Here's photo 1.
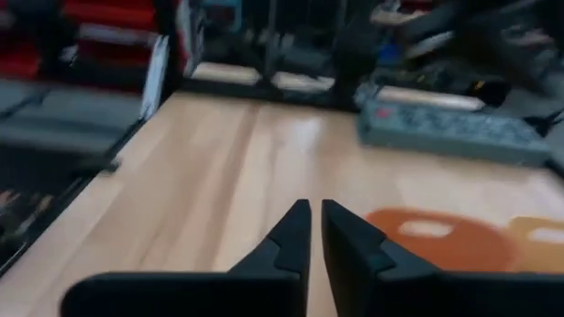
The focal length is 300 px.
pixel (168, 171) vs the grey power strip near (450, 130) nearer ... pixel (168, 171)
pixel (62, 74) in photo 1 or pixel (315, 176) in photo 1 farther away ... pixel (62, 74) in photo 1
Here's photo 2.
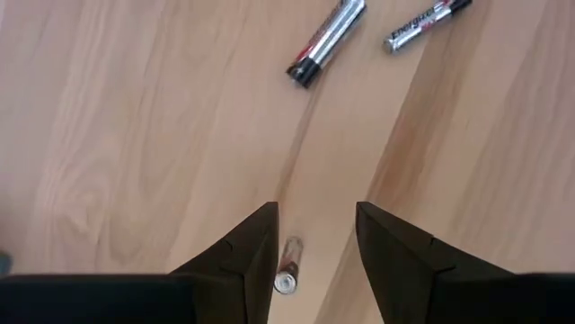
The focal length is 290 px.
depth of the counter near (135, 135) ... 17 centimeters
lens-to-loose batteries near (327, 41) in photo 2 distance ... 14 centimeters
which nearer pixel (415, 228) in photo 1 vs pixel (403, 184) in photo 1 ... pixel (415, 228) in photo 1
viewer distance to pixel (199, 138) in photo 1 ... 48 centimeters
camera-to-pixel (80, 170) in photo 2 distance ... 17 centimeters
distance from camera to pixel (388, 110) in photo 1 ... 55 centimeters
